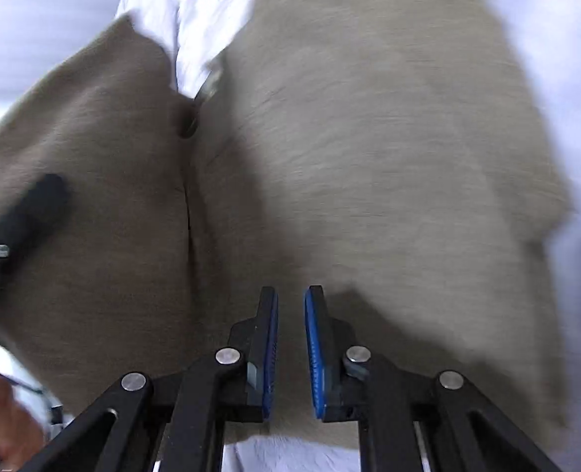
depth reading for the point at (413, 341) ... 0.117 metres.
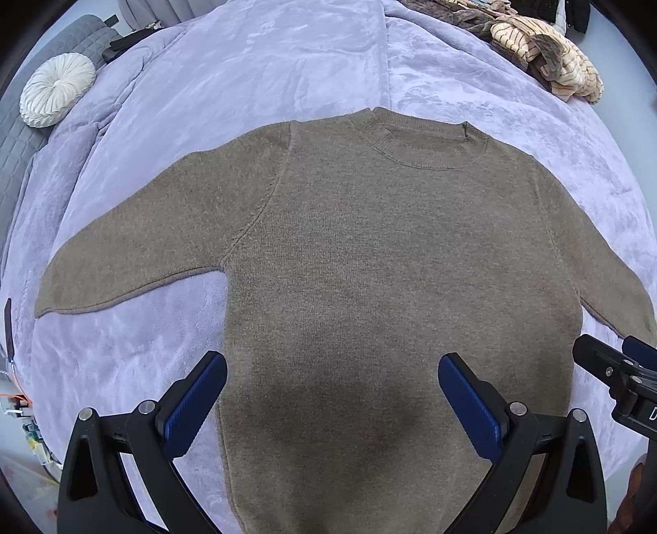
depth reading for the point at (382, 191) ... 0.251 metres.
